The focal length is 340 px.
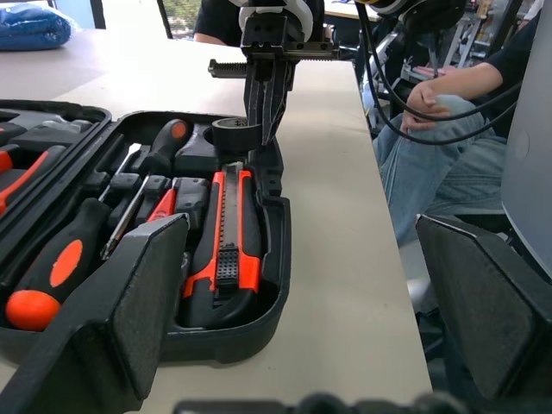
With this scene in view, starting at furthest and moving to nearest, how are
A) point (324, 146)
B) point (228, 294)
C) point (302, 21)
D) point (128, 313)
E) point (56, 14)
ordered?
1. point (56, 14)
2. point (324, 146)
3. point (302, 21)
4. point (228, 294)
5. point (128, 313)

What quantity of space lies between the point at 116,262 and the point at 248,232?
133 millimetres

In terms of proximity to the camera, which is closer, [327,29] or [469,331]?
[469,331]

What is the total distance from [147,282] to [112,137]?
0.25 meters

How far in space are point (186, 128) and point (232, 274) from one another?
0.18 m

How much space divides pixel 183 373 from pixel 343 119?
0.35 m

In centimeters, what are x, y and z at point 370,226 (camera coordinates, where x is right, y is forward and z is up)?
(7.0, 25.3, -1.3)

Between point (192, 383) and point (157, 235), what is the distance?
0.322ft

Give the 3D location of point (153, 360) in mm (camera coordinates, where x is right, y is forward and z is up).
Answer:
(-27, 75, -33)

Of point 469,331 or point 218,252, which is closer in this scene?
point 469,331

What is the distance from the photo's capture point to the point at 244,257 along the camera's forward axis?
18.5cm

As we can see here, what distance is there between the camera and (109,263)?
70mm

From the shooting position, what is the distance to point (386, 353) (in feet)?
0.56

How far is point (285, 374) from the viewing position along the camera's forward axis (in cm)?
15.6

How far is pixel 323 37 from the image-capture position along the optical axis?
0.30m

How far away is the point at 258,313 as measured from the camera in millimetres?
167

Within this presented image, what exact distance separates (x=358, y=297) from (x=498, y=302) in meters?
0.14

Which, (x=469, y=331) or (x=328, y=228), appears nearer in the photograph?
(x=469, y=331)

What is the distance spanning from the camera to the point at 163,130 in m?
0.29

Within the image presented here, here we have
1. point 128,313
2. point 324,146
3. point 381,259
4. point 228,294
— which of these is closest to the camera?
point 128,313

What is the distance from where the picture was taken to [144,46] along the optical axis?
0.70m

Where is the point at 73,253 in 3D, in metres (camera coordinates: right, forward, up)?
(-0.105, 0.175, -0.023)

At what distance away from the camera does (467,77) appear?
2.746 feet
